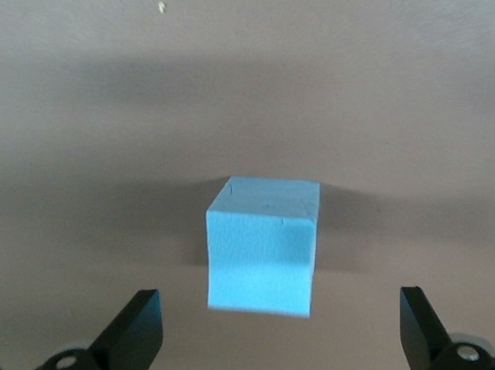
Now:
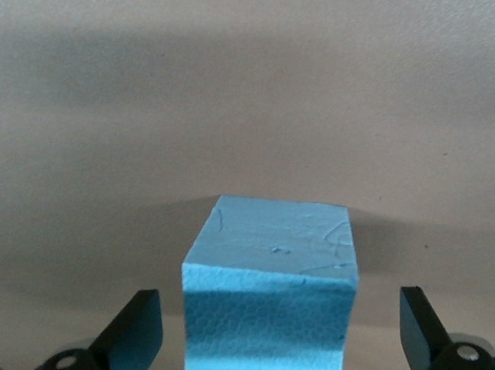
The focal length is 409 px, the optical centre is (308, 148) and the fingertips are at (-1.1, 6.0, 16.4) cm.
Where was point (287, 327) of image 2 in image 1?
[273, 251]
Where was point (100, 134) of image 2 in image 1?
[144, 132]
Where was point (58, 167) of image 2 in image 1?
[114, 156]
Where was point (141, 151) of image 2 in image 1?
[173, 144]
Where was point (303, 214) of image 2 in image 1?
[287, 186]
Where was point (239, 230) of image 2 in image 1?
[243, 195]
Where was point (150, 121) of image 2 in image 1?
[180, 124]
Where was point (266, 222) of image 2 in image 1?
[262, 190]
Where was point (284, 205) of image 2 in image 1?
[275, 181]
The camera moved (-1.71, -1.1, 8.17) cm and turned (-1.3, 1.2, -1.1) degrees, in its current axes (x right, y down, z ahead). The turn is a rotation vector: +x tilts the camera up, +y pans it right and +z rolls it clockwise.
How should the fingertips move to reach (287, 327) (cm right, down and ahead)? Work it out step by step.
Match in image 1: (273, 251)
Lens distortion: small
Corrected for the turn = (273, 251) rotated by (1.3, -1.2, 1.1) degrees = (263, 241)
Disparity in y = 241 − 327 = -86 px
Pixels from centre = 241 − 148 = 93 px
Depth = (focal length × move down − pixels from centre × move ahead) ÷ disparity = (409 × (-1.1) − 93 × 8.17) ÷ (-86) = (-449.9 − 759.81) ÷ (-86) = -1209.71 ÷ (-86) = 14.1 cm
Right of the camera = (x − centre x) × depth ÷ focal length = (287 − 308) × 14.1 ÷ 409 = -0.7 cm
Down from the camera = (y − centre y) × depth ÷ focal length = (327 − 148) × 14.1 ÷ 409 = 6.2 cm
From the fingertips = (right, down, depth) − fingertips = (-0.7, 6.2, 14.1) − (-1.1, 6.0, 16.4) = (0.4, 0.2, -2.3) cm
Is that point where the fingertips would close? yes
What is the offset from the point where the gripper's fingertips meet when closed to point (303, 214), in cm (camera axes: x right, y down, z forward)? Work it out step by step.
Match in image 1: (287, 186)
Lens distortion: small
Corrected for the turn = (287, 186) rotated by (1.3, -1.2, 1.1) degrees = (278, 176)
Disparity in y = 176 − 214 = -38 px
Pixels from centre = 176 − 148 = 28 px
Depth = (focal length × move down − pixels from centre × move ahead) ÷ disparity = (409 × (-1.1) − 28 × 8.17) ÷ (-38) = (-449.9 − 228.76) ÷ (-38) = -678.66 ÷ (-38) = 17.9 cm
Right of the camera = (x − centre x) × depth ÷ focal length = (303 − 308) × 17.9 ÷ 409 = -0.2 cm
Down from the camera = (y − centre y) × depth ÷ focal length = (214 − 148) × 17.9 ÷ 409 = 2.9 cm
From the fingertips = (right, down, depth) − fingertips = (-0.2, 2.9, 17.9) − (-1.1, 6.0, 16.4) = (0.9, -3.1, 1.5) cm
Is that point where the fingertips would close? no
